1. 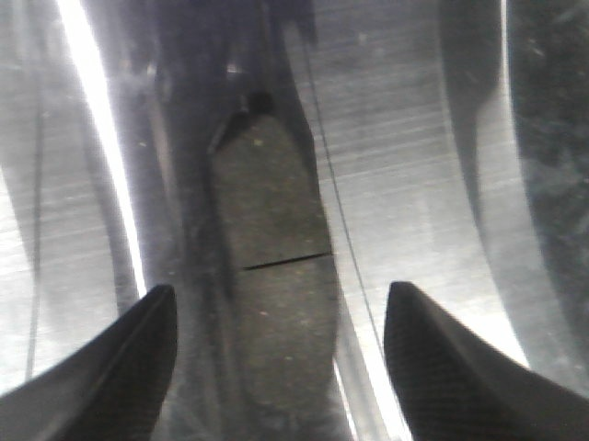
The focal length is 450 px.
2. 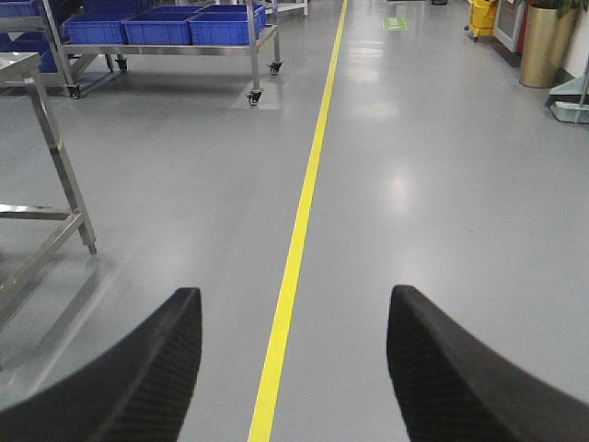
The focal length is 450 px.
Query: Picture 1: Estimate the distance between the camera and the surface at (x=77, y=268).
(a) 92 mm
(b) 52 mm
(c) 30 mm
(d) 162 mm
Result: (d) 162 mm
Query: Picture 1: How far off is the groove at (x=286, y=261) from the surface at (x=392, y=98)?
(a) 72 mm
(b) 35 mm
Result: (a) 72 mm
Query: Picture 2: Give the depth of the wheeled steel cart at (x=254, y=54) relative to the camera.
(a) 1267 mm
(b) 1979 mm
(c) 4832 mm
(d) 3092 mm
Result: (d) 3092 mm
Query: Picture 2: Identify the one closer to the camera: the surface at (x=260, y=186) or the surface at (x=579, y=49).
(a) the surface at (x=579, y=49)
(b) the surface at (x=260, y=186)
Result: (b) the surface at (x=260, y=186)
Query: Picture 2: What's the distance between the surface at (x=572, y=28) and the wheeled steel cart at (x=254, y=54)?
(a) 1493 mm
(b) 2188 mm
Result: (b) 2188 mm
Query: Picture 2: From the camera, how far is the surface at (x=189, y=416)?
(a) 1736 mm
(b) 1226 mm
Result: (b) 1226 mm
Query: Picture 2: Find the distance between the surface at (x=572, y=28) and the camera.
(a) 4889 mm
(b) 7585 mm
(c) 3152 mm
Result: (c) 3152 mm
